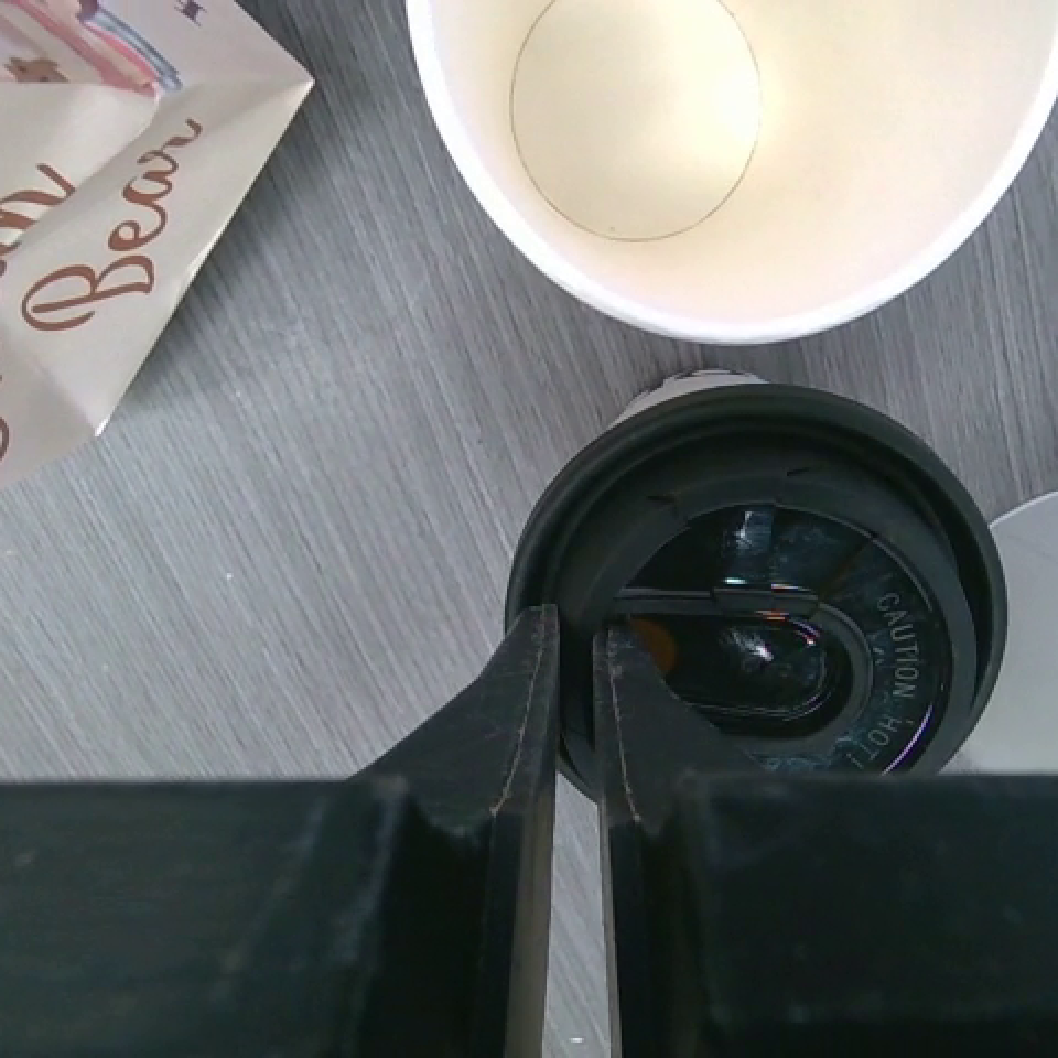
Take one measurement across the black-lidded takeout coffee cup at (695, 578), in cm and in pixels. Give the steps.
True size ≈ 8.0 cm
Endpoints: (510, 589), (997, 561)
Size in pixels = √((997 - 510)² + (589 - 561)²) = 488 px
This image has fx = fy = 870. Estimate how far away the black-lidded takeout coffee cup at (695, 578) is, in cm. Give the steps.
Distance from the camera = focal length × true size / size in pixels = 870 × 8.0 / 488 = 14.3 cm
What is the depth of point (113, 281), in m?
0.17
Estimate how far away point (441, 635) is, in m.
0.27
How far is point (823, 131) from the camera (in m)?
0.18
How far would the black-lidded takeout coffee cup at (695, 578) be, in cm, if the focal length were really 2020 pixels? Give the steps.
Distance from the camera = focal length × true size / size in pixels = 2020 × 8.0 / 488 = 33.1 cm
